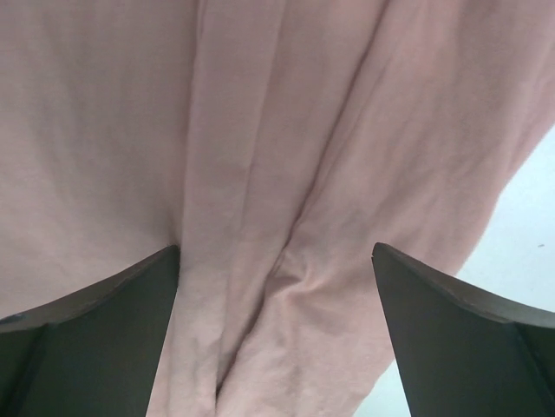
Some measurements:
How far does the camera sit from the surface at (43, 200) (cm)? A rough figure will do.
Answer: Maybe 13cm.
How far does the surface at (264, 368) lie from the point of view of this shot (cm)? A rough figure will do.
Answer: It's 19cm away.
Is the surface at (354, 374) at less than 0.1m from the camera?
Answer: No
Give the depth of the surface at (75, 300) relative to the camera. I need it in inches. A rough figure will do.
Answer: Approximately 3in.
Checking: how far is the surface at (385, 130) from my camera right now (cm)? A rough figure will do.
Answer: Close to 14cm.
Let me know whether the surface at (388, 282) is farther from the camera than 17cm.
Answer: No
